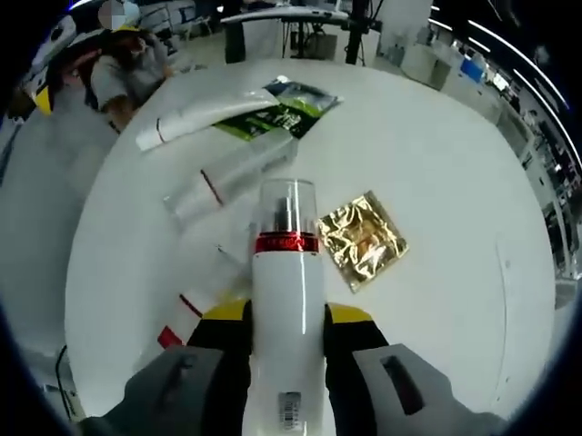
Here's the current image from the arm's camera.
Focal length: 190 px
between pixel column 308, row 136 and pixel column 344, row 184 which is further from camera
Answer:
pixel column 308, row 136
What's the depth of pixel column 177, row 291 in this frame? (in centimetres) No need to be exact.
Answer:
12
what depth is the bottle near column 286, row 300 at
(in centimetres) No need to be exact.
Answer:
9
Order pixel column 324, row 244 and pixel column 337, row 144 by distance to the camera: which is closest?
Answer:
pixel column 324, row 244
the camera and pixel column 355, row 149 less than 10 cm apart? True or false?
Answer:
False
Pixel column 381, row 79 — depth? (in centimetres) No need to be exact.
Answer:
30
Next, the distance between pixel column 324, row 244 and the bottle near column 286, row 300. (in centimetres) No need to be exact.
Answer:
7
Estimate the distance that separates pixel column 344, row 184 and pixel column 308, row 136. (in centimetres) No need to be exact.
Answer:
7
